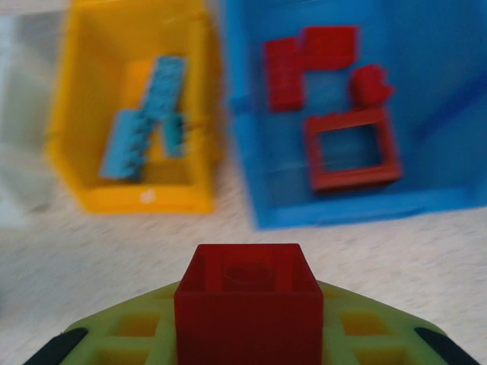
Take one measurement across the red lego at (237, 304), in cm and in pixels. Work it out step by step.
Physical span ≈ 2.8 cm
Edges: (174, 304), (323, 304)
Span in pixels = 323 − 174 = 149 px
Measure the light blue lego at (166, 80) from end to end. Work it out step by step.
Physical span ≈ 6.6 cm
Edges: (155, 121), (174, 56)
Span in pixels = √((174 − 155)² + (121 − 56)²) = 68 px
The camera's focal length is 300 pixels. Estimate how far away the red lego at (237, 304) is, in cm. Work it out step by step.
Depth = focal length × physical span ÷ span in pixels = 300 × 2.8 ÷ 149 = 5.6 cm
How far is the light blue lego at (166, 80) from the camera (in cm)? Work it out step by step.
Depth = focal length × physical span ÷ span in pixels = 300 × 6.6 ÷ 68 = 29.1 cm
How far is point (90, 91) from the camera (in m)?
0.260
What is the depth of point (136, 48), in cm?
29.5
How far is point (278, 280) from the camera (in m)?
0.079
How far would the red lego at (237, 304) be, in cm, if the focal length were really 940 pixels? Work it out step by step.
Depth = focal length × physical span ÷ span in pixels = 940 × 2.8 ÷ 149 = 17.7 cm
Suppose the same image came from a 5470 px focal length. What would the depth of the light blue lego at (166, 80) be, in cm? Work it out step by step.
Depth = focal length × physical span ÷ span in pixels = 5470 × 6.6 ÷ 68 = 530.9 cm
